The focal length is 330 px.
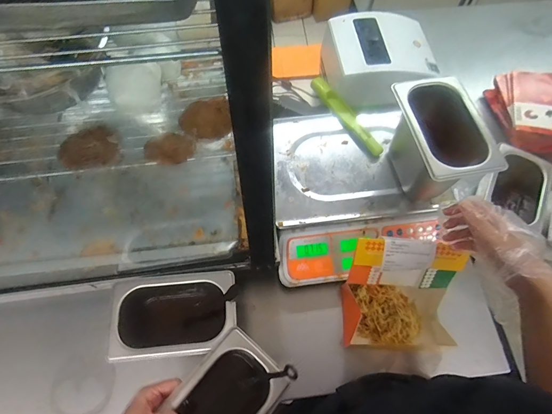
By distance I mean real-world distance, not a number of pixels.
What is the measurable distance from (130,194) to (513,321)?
596 mm

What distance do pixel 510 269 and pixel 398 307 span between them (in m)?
0.226

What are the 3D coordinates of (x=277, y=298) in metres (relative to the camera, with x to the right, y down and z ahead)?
(0.004, 0.177, 0.647)

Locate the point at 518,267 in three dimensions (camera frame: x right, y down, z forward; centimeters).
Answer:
(27.9, 6.9, 38.4)

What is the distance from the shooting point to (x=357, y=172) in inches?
24.32

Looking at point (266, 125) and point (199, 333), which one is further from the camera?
point (199, 333)

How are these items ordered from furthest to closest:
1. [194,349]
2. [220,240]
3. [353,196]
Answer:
[353,196]
[220,240]
[194,349]

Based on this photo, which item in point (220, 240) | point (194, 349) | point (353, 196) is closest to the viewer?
point (194, 349)

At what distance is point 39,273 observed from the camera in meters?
0.494

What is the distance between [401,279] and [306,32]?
2.114 metres

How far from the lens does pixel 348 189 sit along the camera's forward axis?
23.73 inches

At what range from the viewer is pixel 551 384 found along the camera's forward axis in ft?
1.213

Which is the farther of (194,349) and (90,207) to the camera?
(90,207)

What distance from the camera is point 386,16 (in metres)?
0.708

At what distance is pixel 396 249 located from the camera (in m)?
0.514

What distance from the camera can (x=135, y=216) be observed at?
55.4 cm

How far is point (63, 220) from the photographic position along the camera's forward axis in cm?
54.7

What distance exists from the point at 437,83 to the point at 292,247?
1.163ft

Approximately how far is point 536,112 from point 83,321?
104.9 centimetres

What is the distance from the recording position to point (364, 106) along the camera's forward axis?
2.279 ft

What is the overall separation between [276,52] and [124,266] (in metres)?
0.661

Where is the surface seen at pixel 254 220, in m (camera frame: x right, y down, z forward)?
(-0.028, 0.017, 0.425)

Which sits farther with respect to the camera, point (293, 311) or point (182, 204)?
point (293, 311)
